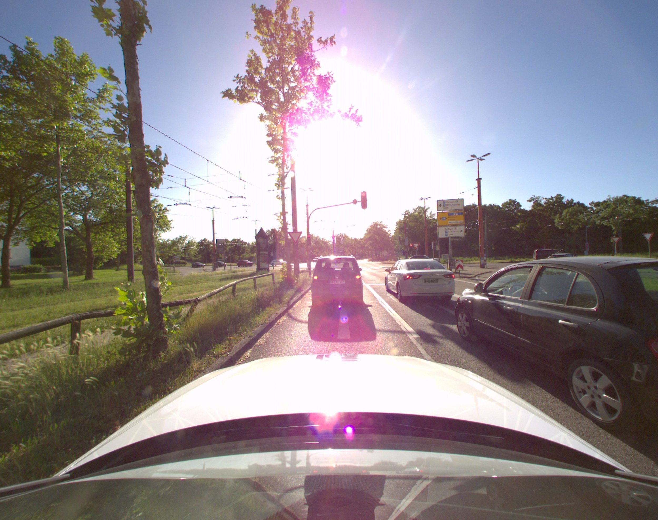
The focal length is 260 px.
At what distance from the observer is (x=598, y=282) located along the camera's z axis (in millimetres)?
2445

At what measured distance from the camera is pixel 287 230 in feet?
41.6

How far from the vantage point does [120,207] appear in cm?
2692

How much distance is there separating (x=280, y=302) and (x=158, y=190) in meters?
4.90

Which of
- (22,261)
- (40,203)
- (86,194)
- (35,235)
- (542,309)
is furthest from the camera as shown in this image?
(22,261)

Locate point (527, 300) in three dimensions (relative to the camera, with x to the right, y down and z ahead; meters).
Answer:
(2.59, 0.52, 3.30)

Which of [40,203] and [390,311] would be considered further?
[40,203]

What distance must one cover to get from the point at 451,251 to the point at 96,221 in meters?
72.4

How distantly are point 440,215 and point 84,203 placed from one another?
31.7m

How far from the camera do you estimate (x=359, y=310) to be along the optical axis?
746 centimetres

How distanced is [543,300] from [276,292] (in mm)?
8075

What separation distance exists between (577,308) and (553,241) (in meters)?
73.7

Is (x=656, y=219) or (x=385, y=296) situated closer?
(x=385, y=296)

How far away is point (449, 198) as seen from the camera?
22.1 metres

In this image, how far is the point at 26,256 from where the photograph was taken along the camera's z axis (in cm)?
4074

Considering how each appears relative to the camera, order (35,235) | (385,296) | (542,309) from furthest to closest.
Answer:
(35,235) > (385,296) > (542,309)

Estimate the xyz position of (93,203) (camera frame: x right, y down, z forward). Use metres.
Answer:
(-21.48, -5.10, 23.72)

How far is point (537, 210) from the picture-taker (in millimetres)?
60840

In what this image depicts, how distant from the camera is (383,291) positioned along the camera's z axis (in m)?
11.4

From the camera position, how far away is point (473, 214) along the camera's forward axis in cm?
6266

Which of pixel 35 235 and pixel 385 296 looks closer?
pixel 385 296

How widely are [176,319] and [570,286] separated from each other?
525 cm

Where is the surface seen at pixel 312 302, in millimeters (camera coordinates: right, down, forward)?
(-571, 1446, 8784)
